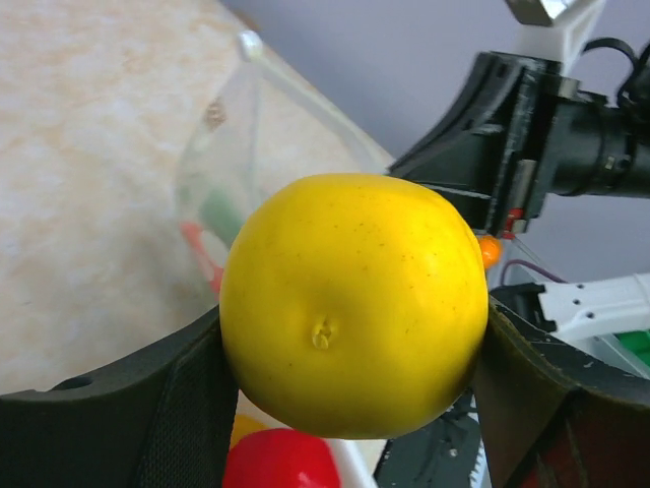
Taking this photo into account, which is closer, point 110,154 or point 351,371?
point 351,371

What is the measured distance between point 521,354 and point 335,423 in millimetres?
46

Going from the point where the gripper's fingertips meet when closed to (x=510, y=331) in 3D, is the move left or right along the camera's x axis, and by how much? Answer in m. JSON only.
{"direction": "right", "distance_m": 0.033}

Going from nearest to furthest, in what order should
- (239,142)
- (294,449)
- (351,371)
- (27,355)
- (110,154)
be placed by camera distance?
(351,371) → (294,449) → (239,142) → (27,355) → (110,154)

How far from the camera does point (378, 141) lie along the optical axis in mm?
767

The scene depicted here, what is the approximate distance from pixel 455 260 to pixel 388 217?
0.019m

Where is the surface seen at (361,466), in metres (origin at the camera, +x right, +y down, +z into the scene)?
(0.026, 0.157, 0.308)

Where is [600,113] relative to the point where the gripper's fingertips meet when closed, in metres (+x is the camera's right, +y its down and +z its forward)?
(0.150, -0.096, 0.096)

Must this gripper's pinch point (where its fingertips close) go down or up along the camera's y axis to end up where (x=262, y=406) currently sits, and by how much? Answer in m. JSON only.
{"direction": "down", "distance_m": 0.021}

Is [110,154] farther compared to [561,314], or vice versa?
[110,154]

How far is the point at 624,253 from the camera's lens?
71.6 cm

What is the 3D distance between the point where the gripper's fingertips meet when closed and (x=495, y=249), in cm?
59.4

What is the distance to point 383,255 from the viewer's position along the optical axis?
99 mm

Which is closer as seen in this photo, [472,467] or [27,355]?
[27,355]

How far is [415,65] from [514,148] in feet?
1.720

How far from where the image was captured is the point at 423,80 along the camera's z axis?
2.334ft

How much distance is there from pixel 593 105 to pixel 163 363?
0.269 meters

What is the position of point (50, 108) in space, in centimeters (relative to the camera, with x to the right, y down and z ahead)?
(-29.5, -14.6, 49.4)

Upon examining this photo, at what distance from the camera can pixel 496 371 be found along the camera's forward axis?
4.29 inches

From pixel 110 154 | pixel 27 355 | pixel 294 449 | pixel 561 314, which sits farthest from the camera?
pixel 110 154

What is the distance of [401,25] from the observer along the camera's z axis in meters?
0.676

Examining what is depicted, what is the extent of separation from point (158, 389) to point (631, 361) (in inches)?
35.87

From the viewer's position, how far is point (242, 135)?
28.5 centimetres

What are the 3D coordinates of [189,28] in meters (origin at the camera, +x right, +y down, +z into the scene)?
(-0.199, -0.318, 0.662)

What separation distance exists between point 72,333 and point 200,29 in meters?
0.486

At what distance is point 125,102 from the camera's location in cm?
54.4

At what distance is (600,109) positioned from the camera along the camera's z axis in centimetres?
24.6
